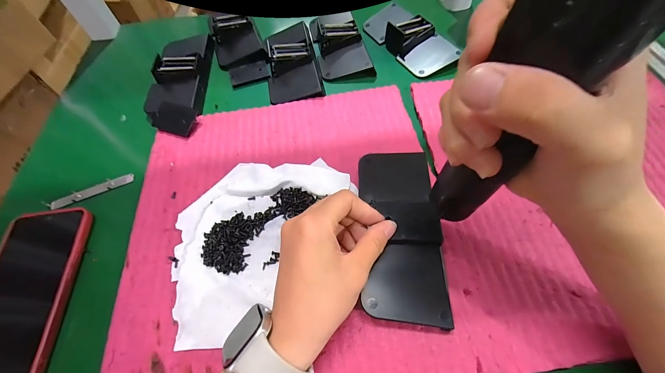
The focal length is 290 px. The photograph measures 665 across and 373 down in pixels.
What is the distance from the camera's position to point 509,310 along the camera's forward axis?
0.239m

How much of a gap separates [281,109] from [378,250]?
0.761 ft

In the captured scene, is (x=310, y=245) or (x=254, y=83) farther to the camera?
(x=254, y=83)

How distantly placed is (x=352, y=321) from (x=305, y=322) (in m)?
0.071

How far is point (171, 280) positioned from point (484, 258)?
283 mm

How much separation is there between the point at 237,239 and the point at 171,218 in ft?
0.262

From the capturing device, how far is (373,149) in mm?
334

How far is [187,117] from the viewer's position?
1.180 ft

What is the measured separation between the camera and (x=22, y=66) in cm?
104.1

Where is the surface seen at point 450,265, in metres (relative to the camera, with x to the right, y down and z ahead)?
(0.105, 0.071, 0.260)

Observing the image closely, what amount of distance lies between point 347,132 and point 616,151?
0.268m

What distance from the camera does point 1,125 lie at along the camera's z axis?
3.477ft

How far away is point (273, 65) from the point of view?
1.348 feet

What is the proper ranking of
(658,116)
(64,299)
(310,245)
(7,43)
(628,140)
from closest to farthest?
1. (628,140)
2. (310,245)
3. (64,299)
4. (658,116)
5. (7,43)

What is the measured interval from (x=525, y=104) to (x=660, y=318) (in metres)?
0.159

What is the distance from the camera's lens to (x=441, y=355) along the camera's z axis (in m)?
0.227

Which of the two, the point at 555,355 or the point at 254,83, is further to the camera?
the point at 254,83

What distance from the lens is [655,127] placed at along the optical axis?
333 millimetres

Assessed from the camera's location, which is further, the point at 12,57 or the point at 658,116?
the point at 12,57

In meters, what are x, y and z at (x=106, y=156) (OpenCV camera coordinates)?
(-0.349, -0.046, 0.451)

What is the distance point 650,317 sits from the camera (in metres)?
0.161

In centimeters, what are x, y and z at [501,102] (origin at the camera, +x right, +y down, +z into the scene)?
(6.0, -3.0, 10.4)

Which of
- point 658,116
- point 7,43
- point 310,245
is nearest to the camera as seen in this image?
point 310,245
